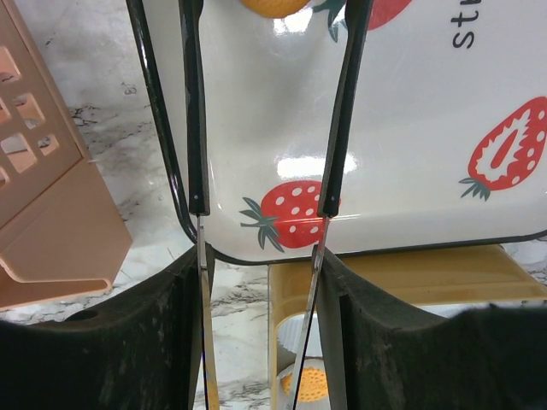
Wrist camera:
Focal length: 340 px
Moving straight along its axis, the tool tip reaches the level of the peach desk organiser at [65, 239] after 9mm.
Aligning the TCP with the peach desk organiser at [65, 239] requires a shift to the left.
